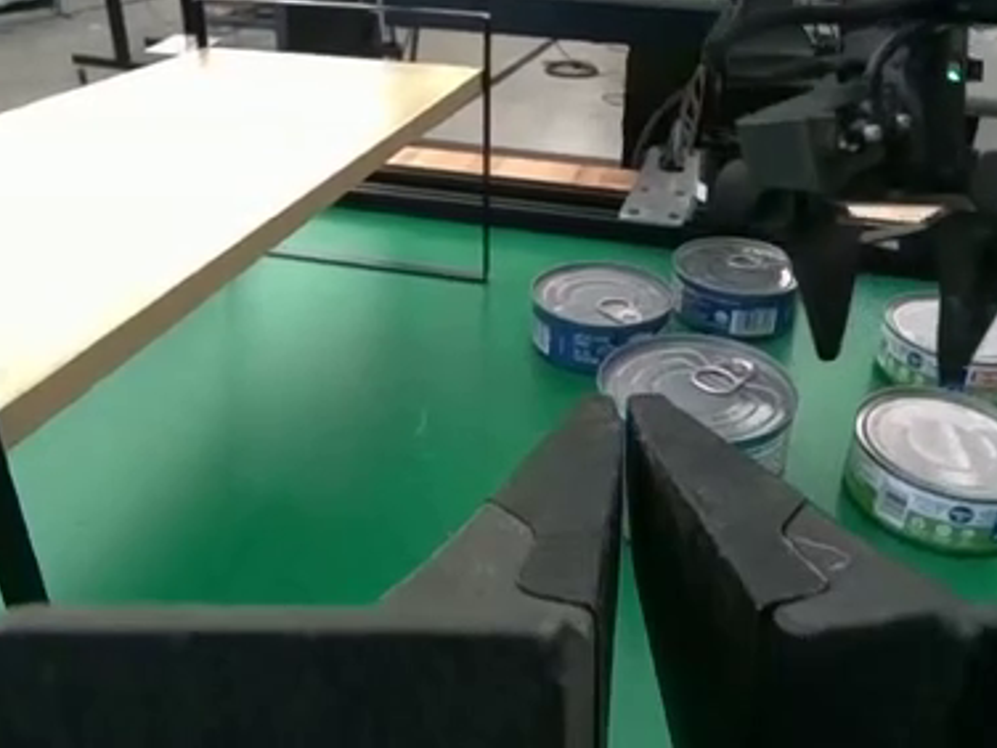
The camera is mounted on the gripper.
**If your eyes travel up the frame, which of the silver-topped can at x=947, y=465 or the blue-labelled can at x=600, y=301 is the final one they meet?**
the blue-labelled can

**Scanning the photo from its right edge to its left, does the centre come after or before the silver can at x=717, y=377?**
after

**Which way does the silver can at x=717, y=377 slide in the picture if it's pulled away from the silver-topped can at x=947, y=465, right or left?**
left

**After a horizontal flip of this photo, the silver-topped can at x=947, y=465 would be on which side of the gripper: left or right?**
left

